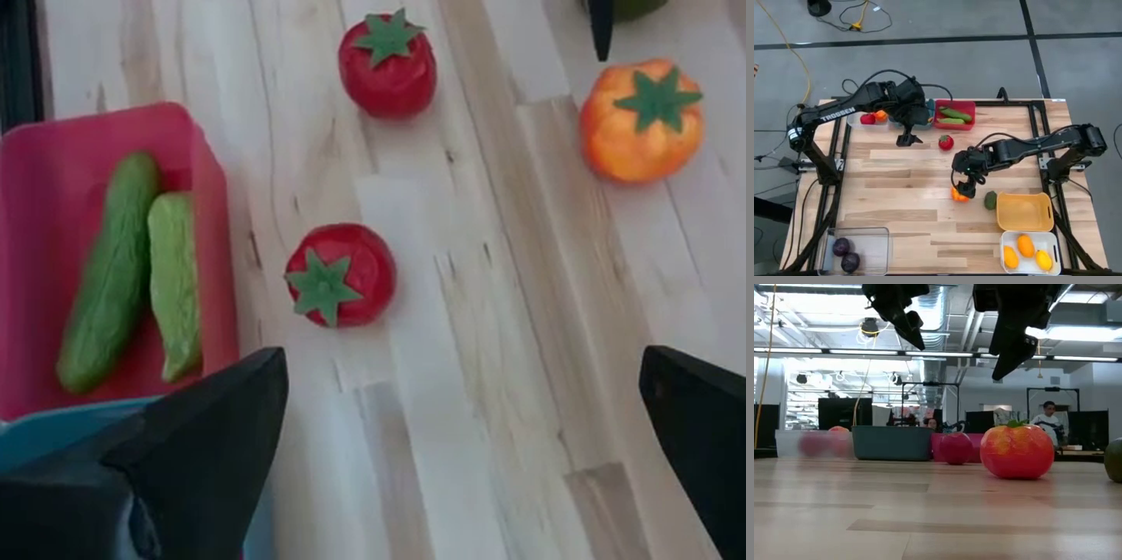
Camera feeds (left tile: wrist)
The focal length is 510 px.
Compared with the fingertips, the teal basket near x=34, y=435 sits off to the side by 22.3 centimetres left.
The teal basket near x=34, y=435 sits 27.5 centimetres from the camera.
